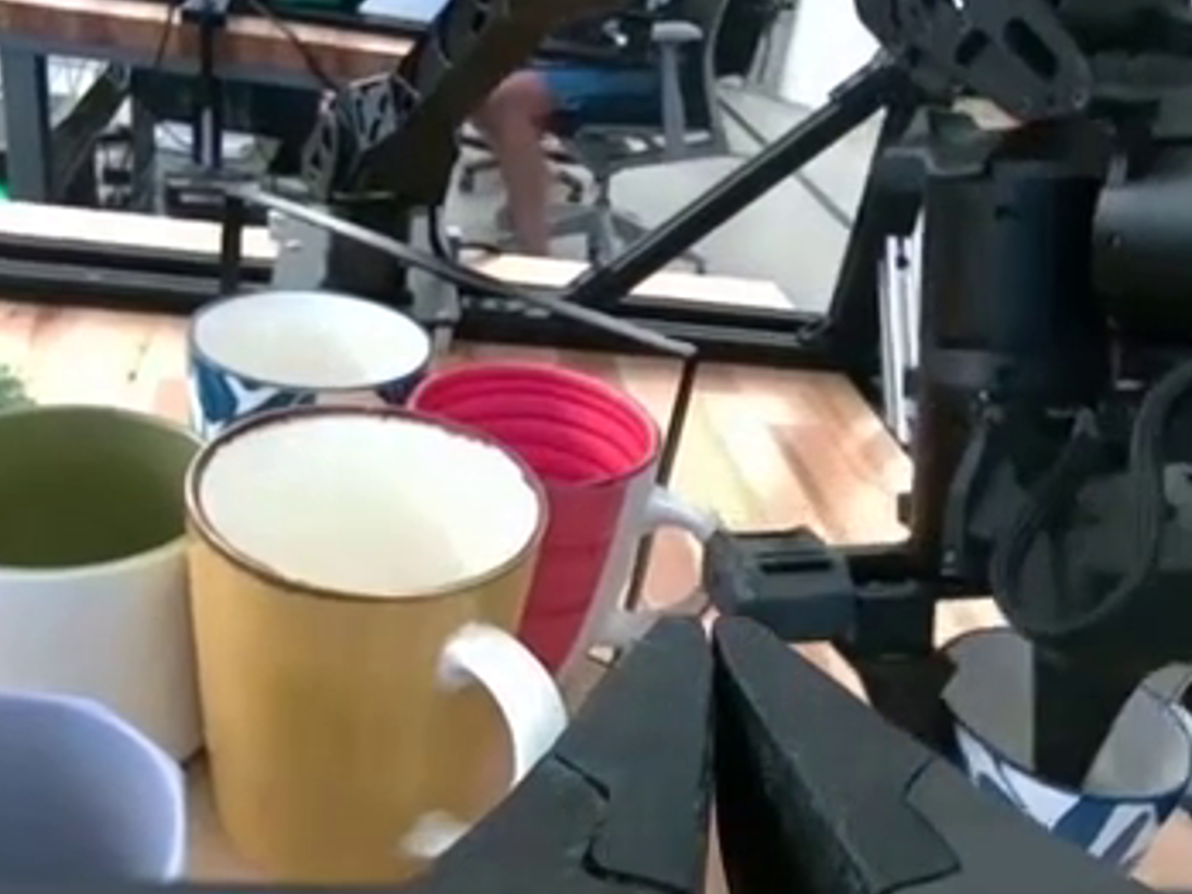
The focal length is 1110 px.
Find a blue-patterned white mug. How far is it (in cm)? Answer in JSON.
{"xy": [292, 347], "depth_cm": 39.6}
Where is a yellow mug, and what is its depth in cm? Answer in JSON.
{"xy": [371, 515], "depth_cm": 31.1}
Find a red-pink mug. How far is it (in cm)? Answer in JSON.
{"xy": [584, 433], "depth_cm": 39.1}
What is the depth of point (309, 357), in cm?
39.5
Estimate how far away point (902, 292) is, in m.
0.783
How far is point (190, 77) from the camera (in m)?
1.645
